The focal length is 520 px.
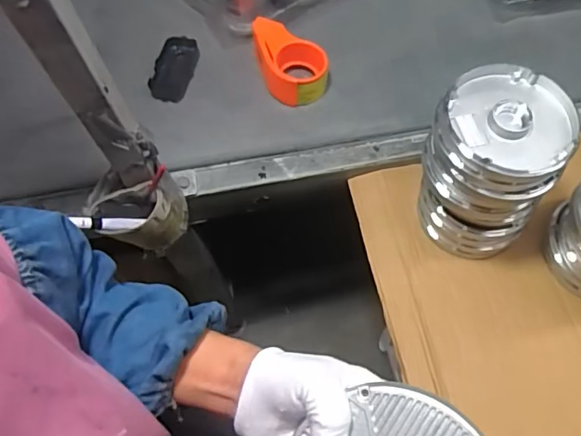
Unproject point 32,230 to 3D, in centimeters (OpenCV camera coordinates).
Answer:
(-17.8, 0.9, 37.0)

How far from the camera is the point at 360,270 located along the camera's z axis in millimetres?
1356

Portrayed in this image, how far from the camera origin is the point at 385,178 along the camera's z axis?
2.501ft

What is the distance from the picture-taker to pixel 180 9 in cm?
88.5

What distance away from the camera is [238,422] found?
0.364 m

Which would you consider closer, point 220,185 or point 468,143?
point 468,143

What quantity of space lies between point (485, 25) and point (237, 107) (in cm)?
43.8

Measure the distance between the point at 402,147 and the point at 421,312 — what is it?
0.238 metres

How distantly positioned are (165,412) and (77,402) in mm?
130

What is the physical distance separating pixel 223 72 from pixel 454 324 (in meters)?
0.505

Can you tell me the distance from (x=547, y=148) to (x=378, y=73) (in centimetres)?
35.5

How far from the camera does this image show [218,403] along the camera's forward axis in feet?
1.252

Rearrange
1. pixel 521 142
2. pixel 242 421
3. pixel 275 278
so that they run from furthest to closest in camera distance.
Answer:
1. pixel 275 278
2. pixel 521 142
3. pixel 242 421

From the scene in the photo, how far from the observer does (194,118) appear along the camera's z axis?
0.783 m

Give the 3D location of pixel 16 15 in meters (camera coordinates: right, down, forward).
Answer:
(-0.214, -0.159, 0.414)

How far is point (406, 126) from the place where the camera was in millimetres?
772

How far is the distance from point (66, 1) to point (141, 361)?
0.979 feet

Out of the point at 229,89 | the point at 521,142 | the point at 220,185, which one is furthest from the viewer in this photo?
the point at 229,89

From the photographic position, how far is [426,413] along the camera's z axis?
0.317 meters

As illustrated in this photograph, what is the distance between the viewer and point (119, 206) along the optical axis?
2.218 feet

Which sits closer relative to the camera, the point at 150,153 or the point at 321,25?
the point at 150,153

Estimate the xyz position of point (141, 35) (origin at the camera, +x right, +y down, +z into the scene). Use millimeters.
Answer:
(-242, -296, 849)
